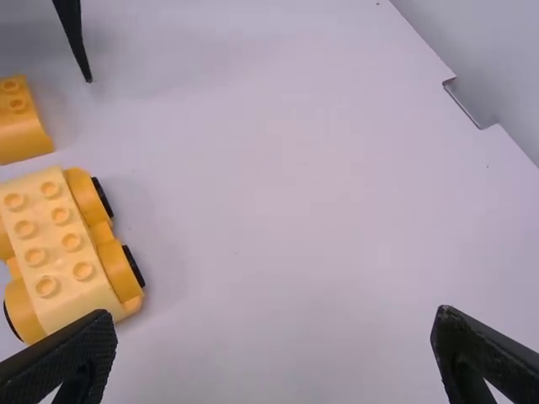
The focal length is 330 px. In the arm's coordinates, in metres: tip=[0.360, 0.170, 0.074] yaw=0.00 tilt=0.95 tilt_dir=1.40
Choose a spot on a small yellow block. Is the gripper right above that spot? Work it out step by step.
Small yellow block: pixel (25, 140)
Going straight down, the gripper lands at: (229, 351)
Gap right in the picture ≈ -0.136 m
Gap up in the picture ≈ 0.119 m
Picture right, in the arm's axes = (cos(yaw), sin(yaw)) = (cos(0.00), sin(0.00)) = (1.000, 0.000)
Picture up, in the arm's axes = (-sin(yaw), cos(yaw)) = (0.000, 1.000)
Move = gap right × picture right + gap up × picture up = -0.136 × (1.000, 0.000) + 0.119 × (0.000, 1.000) = (-0.136, 0.119) m
Goal = tip + move = (0.360, 0.170) + (-0.136, 0.119) = (0.224, 0.289) m
Distance to move = √((-0.136)² + 0.119²) = 0.181 m
Lined up (within 0.02 m)? 0.181 ≥ 0.02, so no
